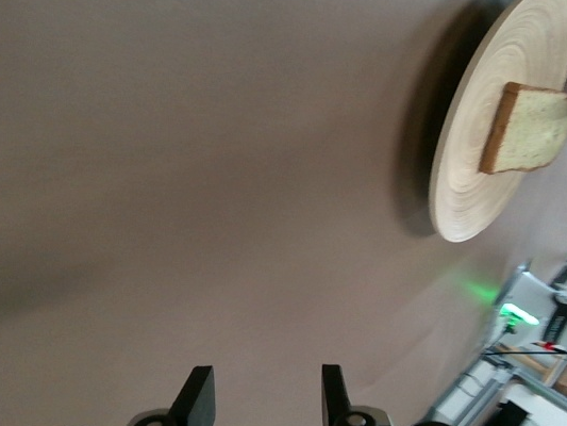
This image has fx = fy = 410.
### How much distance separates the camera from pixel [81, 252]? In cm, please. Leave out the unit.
23.2

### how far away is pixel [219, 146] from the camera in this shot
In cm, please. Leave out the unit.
26.9

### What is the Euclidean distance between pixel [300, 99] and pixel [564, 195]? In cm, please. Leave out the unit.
101.8

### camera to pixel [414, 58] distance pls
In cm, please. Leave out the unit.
37.5

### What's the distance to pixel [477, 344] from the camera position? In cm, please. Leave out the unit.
104.3

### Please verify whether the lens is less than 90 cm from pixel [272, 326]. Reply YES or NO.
YES

